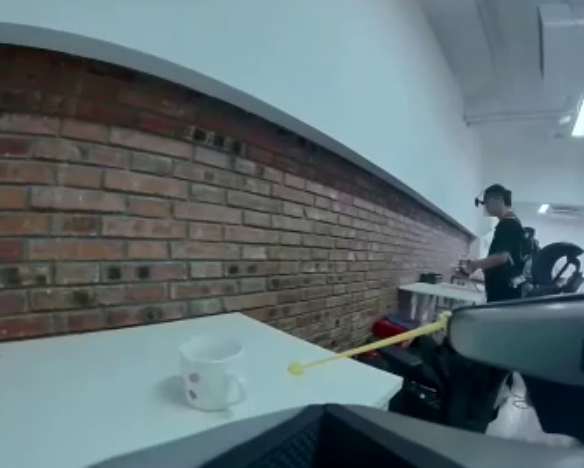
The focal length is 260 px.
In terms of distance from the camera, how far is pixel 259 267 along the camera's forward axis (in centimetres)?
93.5

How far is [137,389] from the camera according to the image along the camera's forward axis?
0.359 m

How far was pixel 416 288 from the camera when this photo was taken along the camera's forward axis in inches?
69.68

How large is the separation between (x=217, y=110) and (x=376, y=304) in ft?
4.439

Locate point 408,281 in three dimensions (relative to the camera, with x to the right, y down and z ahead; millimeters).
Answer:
(909, 355, 1903)

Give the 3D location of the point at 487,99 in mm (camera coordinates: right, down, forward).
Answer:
(2312, -1749, 2628)

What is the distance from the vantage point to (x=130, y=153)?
25.60 inches

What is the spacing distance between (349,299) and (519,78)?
309.0cm

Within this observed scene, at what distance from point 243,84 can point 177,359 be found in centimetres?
72.9

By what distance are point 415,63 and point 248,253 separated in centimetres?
179.9

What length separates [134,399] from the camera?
328 mm

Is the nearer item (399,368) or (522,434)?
(399,368)

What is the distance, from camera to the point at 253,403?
13.89 inches

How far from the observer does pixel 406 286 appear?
71.65 inches

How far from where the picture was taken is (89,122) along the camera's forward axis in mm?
572

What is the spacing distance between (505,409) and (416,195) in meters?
1.753

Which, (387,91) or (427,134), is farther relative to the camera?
(427,134)

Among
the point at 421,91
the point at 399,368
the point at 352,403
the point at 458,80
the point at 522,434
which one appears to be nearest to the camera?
the point at 352,403

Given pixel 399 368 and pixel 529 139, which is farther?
pixel 529 139

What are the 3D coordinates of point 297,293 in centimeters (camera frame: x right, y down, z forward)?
(2.0, 24.7, 106.5)

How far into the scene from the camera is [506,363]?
3.43 inches

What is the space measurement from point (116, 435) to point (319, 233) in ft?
3.351

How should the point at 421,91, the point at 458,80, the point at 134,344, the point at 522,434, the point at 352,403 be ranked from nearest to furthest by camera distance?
the point at 352,403, the point at 134,344, the point at 522,434, the point at 421,91, the point at 458,80
